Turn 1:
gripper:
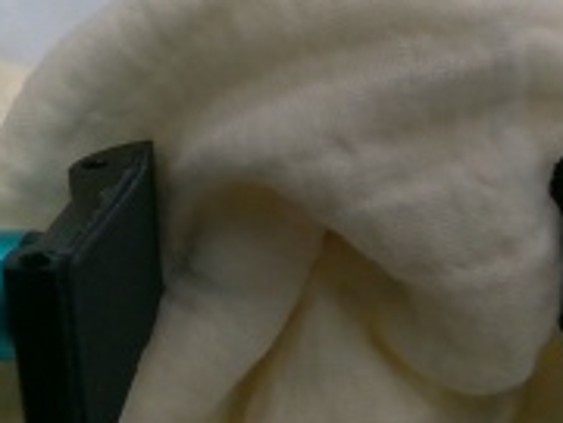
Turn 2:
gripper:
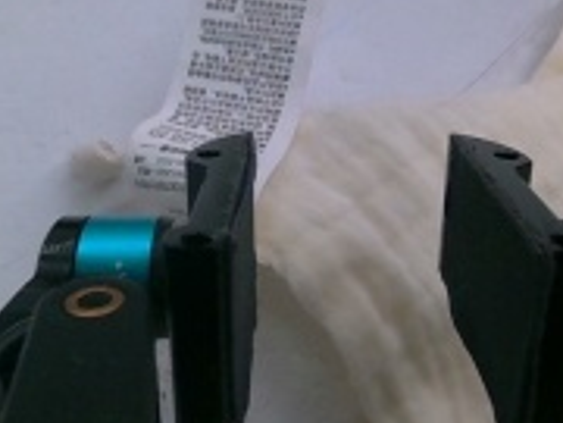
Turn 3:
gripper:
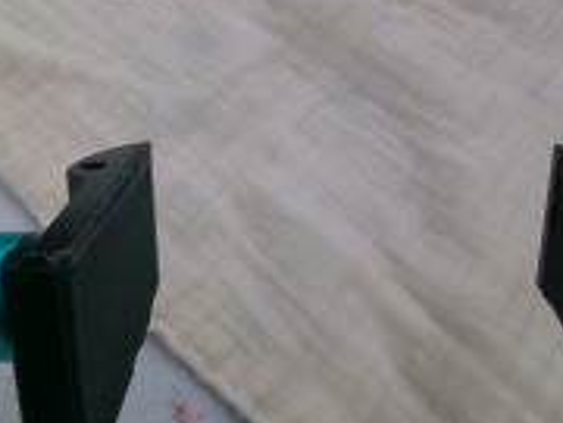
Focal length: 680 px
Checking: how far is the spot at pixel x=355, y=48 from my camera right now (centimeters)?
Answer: 22.9 cm.
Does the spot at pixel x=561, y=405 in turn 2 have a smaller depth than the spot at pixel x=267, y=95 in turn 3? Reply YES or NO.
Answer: YES.
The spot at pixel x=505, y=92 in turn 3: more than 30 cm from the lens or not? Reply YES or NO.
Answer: NO.
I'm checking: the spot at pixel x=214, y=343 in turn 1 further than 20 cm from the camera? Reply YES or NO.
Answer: NO.
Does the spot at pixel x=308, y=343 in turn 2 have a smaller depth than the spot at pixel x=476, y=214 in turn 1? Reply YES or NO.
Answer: NO.
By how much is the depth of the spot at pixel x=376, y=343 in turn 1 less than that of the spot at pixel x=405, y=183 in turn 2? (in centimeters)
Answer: 5.2 cm.
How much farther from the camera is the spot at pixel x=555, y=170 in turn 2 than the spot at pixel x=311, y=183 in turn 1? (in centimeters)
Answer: 6.9 cm.
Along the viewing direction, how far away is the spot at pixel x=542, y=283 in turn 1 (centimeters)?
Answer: 9.2 cm.
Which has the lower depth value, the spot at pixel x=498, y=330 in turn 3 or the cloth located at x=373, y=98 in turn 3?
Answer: The spot at pixel x=498, y=330 in turn 3.
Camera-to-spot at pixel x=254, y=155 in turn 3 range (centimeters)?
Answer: 20.1 cm.
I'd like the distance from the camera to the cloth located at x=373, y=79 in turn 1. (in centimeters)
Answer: 8.8 cm.
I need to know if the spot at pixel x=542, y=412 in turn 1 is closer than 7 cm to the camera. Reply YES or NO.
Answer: NO.
